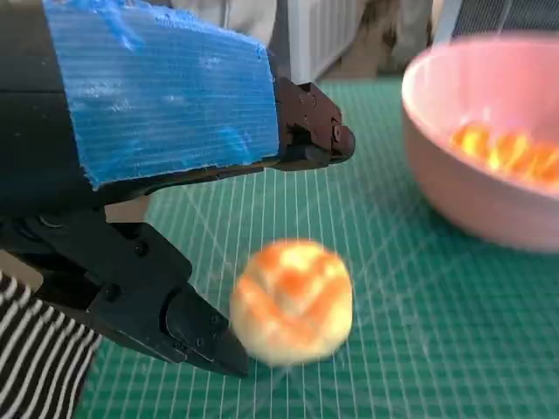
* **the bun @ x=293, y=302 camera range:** 0.190 m
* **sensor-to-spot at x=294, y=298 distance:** 0.191 m
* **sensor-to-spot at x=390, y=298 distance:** 0.234 m
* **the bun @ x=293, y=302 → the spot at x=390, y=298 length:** 0.082 m
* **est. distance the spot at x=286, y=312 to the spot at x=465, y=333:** 0.119 m
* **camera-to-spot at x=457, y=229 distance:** 0.269 m
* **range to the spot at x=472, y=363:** 0.203 m
